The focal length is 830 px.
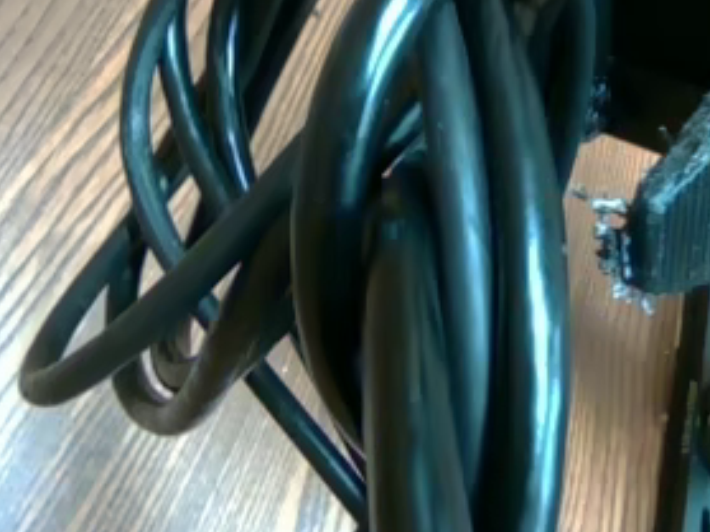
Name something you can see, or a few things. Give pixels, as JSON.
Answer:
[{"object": "cables", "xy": [441, 260]}]

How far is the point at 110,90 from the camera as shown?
1.319 feet

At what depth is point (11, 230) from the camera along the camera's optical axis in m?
0.365

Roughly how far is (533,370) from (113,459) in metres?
0.308

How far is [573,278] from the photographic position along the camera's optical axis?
48.3 cm

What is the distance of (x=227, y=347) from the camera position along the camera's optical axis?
4.41 inches

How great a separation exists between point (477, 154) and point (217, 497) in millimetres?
318

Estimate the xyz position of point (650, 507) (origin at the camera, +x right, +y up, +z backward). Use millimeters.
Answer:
(166, -136, -454)

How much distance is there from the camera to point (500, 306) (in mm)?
74

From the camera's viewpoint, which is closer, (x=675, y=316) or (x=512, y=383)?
(x=512, y=383)

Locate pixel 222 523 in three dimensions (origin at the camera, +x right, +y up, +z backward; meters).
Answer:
(-0.053, -0.107, -0.362)

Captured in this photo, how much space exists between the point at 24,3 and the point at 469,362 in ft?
1.268

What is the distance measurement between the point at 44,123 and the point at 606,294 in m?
0.319

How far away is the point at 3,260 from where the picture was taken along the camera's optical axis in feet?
1.181

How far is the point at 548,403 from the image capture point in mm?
74

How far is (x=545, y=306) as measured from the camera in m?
0.073

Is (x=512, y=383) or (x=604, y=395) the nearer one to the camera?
(x=512, y=383)
